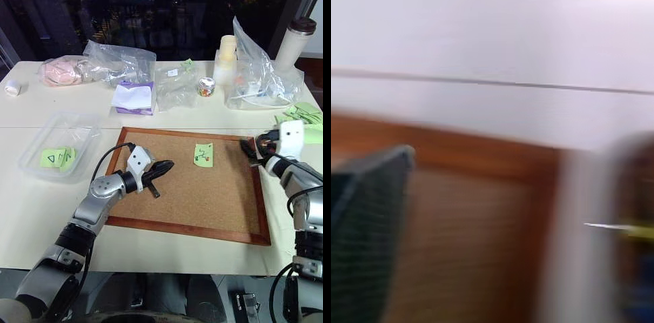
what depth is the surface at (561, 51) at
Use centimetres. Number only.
23.0
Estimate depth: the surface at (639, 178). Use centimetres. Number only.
16.3
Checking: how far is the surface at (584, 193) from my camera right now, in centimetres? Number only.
16.3
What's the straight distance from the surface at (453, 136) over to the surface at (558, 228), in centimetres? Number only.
5.4
